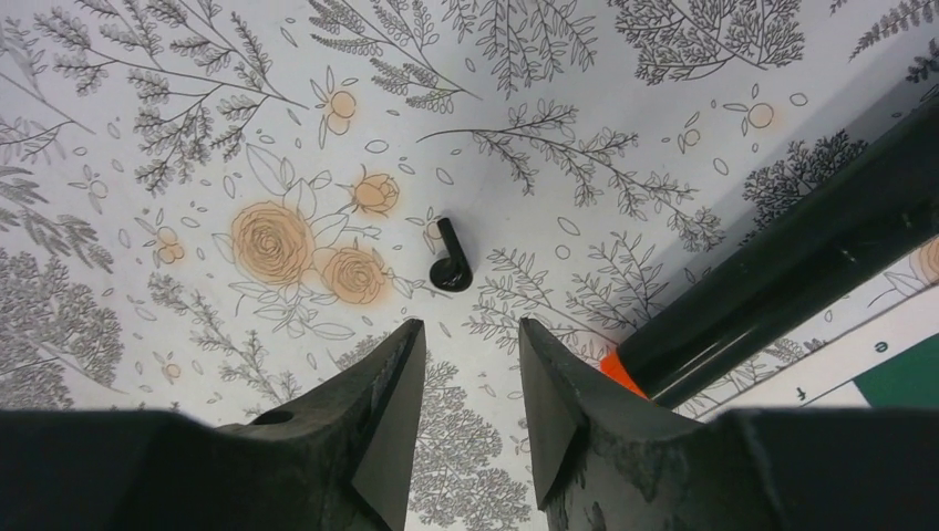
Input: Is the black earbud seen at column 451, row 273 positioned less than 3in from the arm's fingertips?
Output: Yes.
